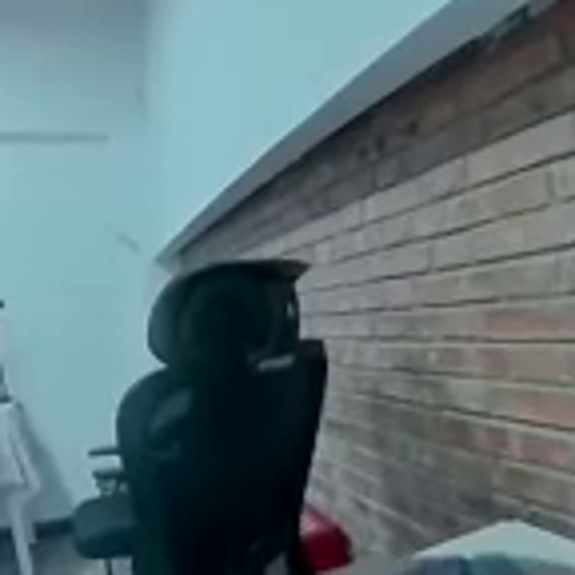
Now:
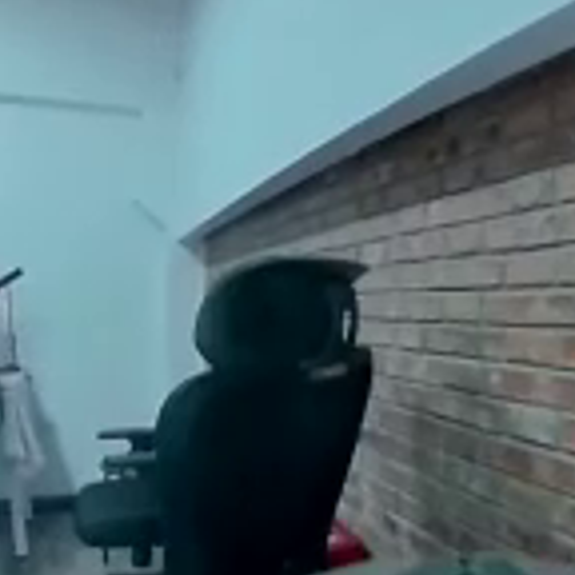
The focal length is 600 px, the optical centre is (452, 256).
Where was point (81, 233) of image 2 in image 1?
[59, 261]
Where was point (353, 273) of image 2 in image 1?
[296, 269]
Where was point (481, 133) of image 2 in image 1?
[401, 130]
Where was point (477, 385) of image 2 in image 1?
[419, 365]
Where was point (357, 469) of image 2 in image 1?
[323, 456]
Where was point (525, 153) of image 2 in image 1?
[438, 145]
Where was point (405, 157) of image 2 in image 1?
[341, 158]
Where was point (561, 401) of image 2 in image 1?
[488, 371]
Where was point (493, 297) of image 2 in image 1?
[424, 282]
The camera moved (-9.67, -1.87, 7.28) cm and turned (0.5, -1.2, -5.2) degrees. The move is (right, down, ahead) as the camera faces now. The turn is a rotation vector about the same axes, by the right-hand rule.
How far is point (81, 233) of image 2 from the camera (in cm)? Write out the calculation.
Same point in image 1: (59, 261)
Lens distortion: too large to triangulate
Estimated depth ~ 280.0 cm
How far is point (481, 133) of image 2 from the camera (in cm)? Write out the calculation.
Same point in image 1: (401, 130)
Lens distortion: small
Without the rotation = (401, 130) rotated by (-0.5, 1.2, 5.2) degrees = (425, 132)
Shift in x = 425 - 481 = -56 px
Pixels from centre = 425 - 452 = -27 px
Depth = (focal length * move right - pixels from centre * move ahead) / shift = (600 * (-9.67) - (-27) * 7.28) / (-56) = (-5802 - (-196.56)) / (-56) = -5605.44 / (-56) = 100.1 cm
